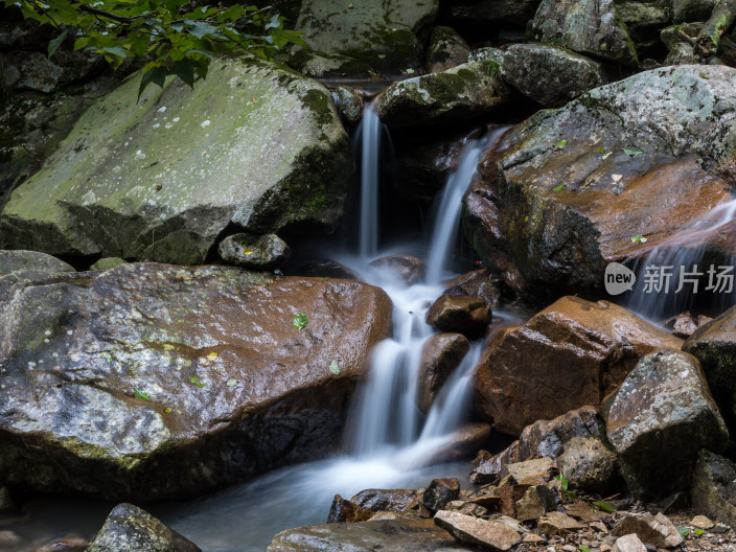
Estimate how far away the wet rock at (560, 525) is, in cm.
302.3
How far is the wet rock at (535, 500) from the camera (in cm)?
320.5
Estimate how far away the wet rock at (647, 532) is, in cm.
287.1
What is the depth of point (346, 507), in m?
3.87
